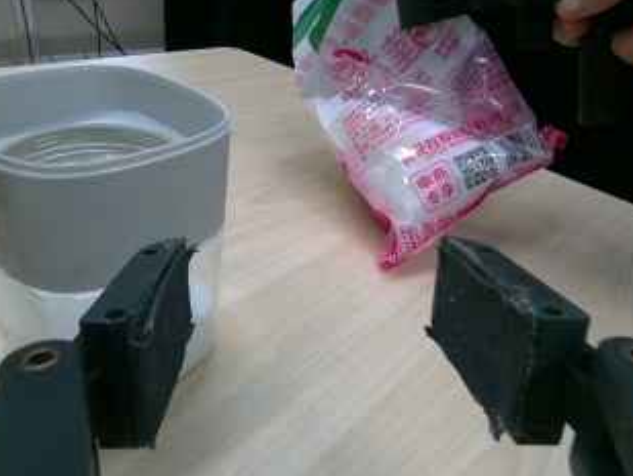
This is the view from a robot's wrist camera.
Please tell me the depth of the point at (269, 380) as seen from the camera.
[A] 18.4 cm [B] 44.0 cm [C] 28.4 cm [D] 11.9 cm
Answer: [A]
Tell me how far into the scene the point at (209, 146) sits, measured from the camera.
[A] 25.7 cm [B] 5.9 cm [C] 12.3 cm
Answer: [C]
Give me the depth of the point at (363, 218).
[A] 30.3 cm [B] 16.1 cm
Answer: [A]
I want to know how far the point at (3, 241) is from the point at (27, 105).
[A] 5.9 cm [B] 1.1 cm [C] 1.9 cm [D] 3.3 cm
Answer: [A]
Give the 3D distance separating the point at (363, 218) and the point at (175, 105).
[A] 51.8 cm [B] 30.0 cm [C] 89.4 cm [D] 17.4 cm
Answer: [D]
